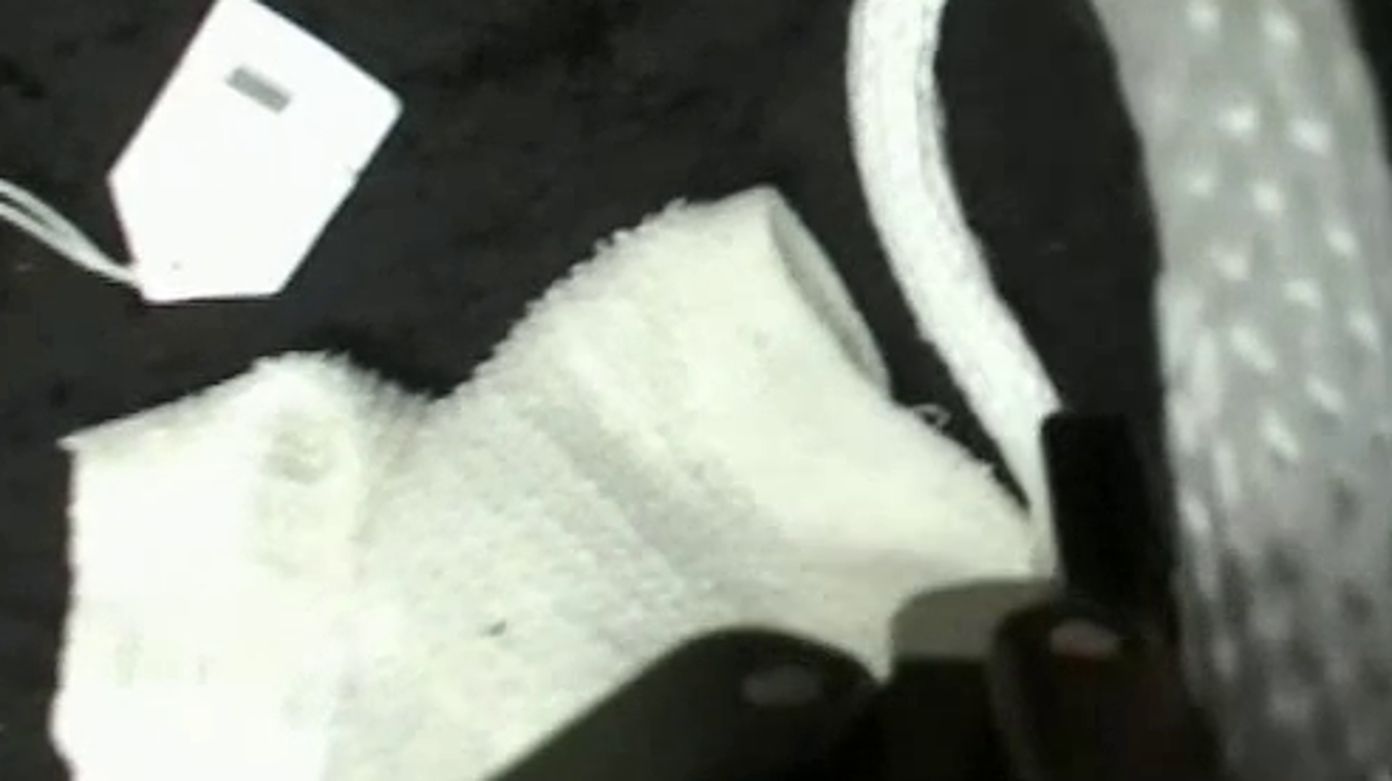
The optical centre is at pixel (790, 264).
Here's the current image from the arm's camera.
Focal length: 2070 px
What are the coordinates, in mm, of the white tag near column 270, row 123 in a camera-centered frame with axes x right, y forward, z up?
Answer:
-85, 339, 24
